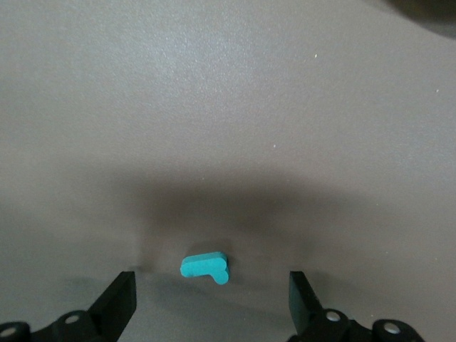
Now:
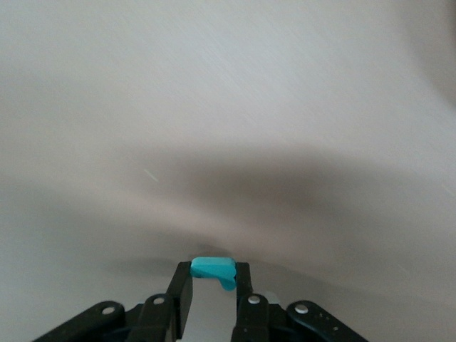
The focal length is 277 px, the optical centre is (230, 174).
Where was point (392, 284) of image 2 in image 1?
[264, 168]
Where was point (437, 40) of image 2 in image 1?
out of view
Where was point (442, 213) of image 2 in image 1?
[312, 85]
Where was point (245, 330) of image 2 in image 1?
on the gripper
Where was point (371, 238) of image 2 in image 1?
[241, 112]
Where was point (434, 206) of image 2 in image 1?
[303, 77]
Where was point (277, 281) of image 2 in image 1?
[139, 165]
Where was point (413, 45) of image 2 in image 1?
out of view
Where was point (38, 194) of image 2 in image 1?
out of view
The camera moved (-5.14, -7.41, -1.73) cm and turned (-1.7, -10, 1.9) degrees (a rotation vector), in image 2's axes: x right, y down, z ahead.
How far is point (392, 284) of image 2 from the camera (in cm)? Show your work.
In image 1: (264, 168)
Lens distortion: small
Without the rotation = (264, 168) rotated by (1.7, 10, -1.9) degrees = (314, 157)
Parallax in y = 157 - 284 = -127 px
Pixels from centre = 157 - 174 = -17 px
Depth = (focal length · move down - pixels from centre · move ahead) / parallax = (277 · (-7.41) - (-17) · (-1.73)) / (-127) = (-2052.57 - 29.41) / (-127) = -2081.98 / (-127) = 16.4 cm
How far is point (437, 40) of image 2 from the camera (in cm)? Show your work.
In image 1: out of view, so can't triangulate
Depth by eye ≈ 13.5 cm
